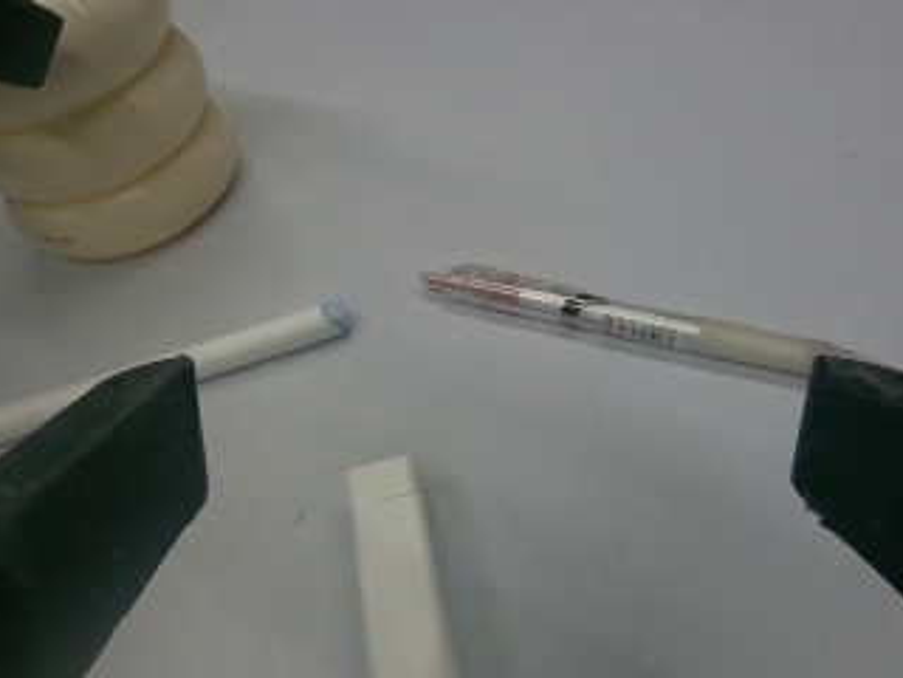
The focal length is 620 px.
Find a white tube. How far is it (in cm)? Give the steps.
Location: (407, 642)
Edge pixels: (358, 582), (436, 565)
Size in the image = √((436 − 358)² + (582 − 565)²) = 80 px
Physical size ≈ 1.9 cm
Depth = focal length × physical size ÷ size in the image = 620 × 1.9 ÷ 80 = 14.7 cm
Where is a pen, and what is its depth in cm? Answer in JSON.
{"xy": [475, 286], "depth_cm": 21.3}
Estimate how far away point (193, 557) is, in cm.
17.8
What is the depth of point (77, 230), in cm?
24.2
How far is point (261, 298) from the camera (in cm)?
23.7
